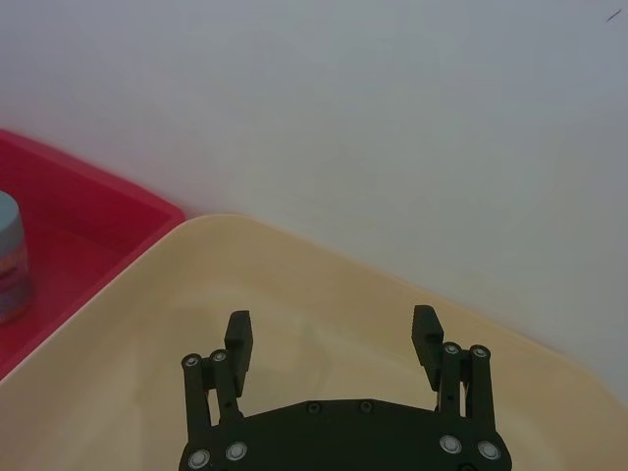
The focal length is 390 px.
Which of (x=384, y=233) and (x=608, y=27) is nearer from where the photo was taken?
(x=608, y=27)

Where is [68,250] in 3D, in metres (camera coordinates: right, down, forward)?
(-0.193, 0.012, 0.298)

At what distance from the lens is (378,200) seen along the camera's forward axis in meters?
0.278

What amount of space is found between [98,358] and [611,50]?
320 mm

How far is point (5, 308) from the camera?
9.56 inches

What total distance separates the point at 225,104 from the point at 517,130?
191mm

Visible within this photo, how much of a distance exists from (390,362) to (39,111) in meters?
0.348

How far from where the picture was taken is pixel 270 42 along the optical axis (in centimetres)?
23.9

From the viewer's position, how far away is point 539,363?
30.0cm

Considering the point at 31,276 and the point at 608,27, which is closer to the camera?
the point at 608,27

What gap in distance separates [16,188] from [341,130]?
260 mm

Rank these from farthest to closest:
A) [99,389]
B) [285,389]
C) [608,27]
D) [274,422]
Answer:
1. [285,389]
2. [99,389]
3. [608,27]
4. [274,422]

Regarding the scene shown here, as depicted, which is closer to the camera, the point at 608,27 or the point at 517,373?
the point at 608,27

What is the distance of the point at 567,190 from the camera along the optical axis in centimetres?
23.4

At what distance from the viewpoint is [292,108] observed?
25.8 centimetres

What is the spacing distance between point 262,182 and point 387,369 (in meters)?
0.177

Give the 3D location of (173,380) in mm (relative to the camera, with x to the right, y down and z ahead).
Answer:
(-95, 96, 254)

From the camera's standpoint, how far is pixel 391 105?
0.238 metres

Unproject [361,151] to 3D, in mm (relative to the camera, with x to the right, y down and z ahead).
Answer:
(31, -57, 261)

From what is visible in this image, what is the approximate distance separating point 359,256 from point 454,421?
201 mm

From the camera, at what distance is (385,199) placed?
10.87 inches

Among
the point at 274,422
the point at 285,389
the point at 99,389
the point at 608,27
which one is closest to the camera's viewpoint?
the point at 274,422

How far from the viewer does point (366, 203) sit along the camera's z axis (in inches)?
11.09
